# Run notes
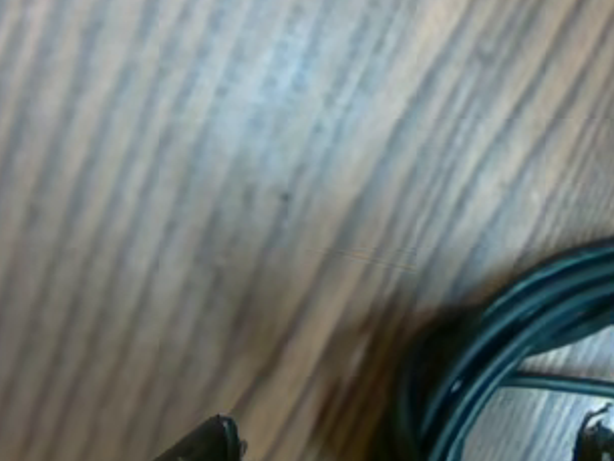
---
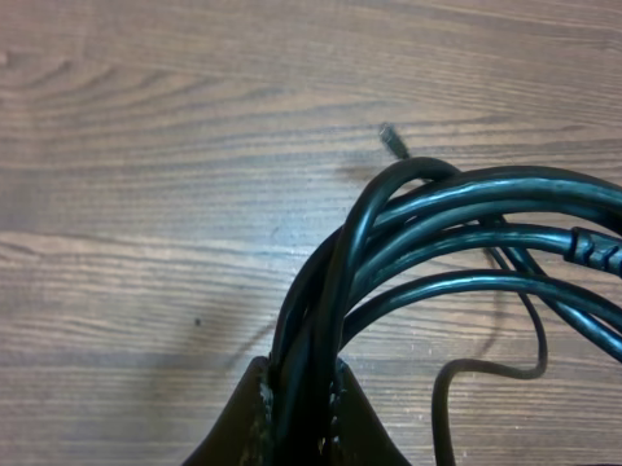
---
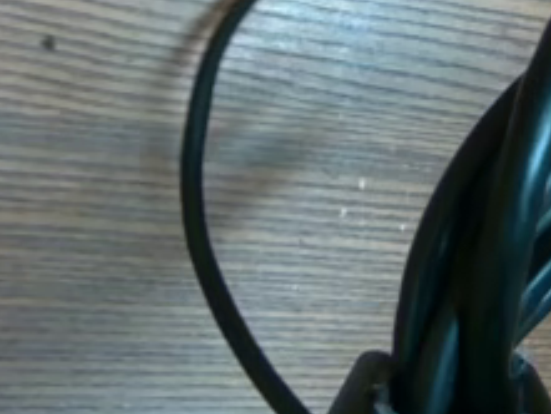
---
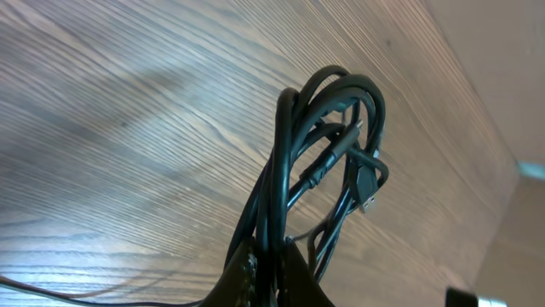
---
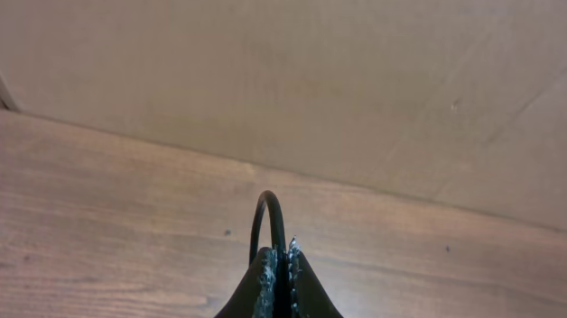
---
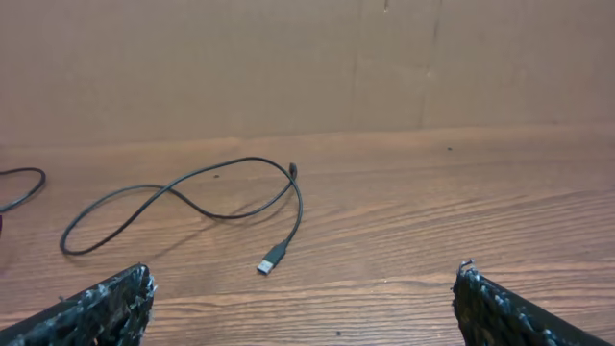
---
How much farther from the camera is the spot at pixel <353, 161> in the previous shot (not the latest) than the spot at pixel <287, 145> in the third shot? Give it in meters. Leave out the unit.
0.295
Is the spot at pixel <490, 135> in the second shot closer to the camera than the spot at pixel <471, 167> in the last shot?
yes
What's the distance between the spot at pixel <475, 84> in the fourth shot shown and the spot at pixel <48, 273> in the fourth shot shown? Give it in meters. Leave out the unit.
0.791
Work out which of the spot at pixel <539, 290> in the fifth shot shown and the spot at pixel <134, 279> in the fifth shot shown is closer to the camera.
spot at pixel <134, 279> in the fifth shot shown
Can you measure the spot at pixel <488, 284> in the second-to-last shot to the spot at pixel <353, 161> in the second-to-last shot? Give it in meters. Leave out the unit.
0.320
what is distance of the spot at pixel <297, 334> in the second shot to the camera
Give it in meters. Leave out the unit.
0.084
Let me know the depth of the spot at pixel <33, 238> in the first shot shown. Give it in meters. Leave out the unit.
0.161
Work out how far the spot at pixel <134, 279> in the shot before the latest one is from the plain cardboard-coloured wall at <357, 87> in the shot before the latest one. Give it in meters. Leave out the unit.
0.418
